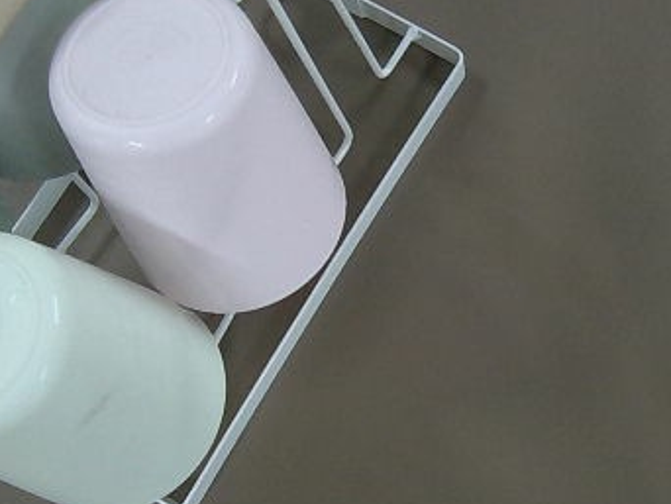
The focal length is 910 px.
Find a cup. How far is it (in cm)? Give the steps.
Location: (26, 363)
Edges: (0, 479), (91, 264)
Size in the image = √((91 - 0)² + (479 - 264)²) = 233 px
Physical size ≈ 6.3 cm
Depth = focal length · physical size / size in the image = 910 · 6.3 / 233 = 24.6 cm
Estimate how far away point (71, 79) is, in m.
0.239
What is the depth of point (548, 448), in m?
0.374
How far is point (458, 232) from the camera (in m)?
0.394
